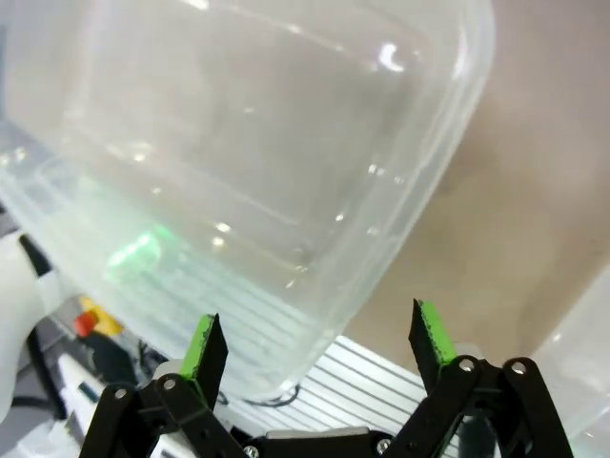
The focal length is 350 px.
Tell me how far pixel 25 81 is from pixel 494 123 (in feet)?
1.52

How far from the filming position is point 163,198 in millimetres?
258

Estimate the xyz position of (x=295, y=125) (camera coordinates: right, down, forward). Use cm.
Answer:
(-0.5, -6.5, 19.8)

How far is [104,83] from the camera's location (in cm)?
23.7

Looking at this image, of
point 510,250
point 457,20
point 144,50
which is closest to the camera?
point 457,20

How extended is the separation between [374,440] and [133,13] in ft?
0.97

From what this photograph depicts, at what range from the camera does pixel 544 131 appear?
147 millimetres

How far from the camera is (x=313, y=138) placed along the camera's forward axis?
19.7cm

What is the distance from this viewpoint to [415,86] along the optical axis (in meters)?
0.17

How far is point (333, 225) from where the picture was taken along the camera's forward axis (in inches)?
8.46

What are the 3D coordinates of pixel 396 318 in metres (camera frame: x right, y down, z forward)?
(0.062, 0.055, 0.224)

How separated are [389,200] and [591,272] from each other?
0.461 feet

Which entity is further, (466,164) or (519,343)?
(519,343)

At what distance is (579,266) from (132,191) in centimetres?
33.5

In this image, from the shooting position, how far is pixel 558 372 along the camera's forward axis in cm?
19.4

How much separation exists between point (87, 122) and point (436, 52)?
0.29 metres

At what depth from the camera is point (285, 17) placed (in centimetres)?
17.3

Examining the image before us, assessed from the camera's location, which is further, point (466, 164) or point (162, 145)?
point (162, 145)

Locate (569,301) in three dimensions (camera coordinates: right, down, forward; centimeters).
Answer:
(17.0, 4.3, 17.4)

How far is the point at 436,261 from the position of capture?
199 millimetres

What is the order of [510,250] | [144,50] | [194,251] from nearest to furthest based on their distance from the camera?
[510,250]
[144,50]
[194,251]

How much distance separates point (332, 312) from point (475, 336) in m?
0.10
